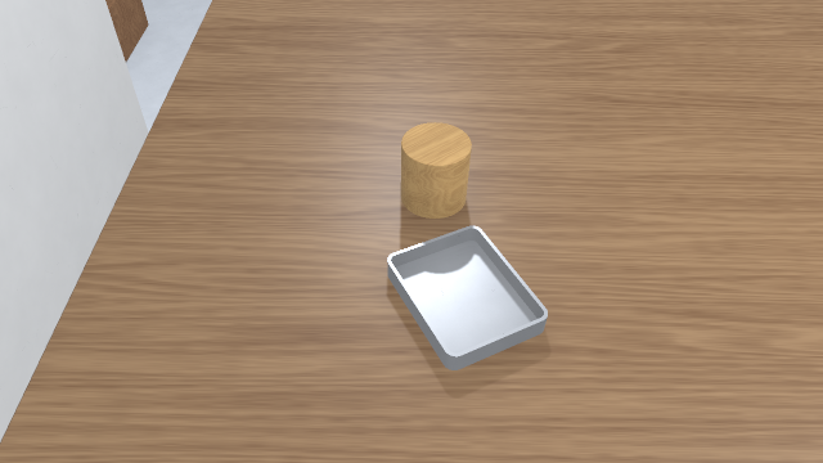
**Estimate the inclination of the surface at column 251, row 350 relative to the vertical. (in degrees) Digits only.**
90

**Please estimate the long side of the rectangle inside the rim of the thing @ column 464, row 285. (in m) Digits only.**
0.108

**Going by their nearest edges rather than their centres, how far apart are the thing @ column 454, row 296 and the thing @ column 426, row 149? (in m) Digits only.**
0.034

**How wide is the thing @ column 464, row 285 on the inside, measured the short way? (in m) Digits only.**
0.084

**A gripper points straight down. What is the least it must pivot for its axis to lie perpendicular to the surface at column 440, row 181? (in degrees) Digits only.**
90

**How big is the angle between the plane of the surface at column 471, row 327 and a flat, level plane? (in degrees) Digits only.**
0

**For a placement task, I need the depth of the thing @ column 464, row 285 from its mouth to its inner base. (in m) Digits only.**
0.015

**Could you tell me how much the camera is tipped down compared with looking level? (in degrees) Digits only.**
45

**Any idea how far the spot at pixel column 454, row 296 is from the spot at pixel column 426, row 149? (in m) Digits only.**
0.133

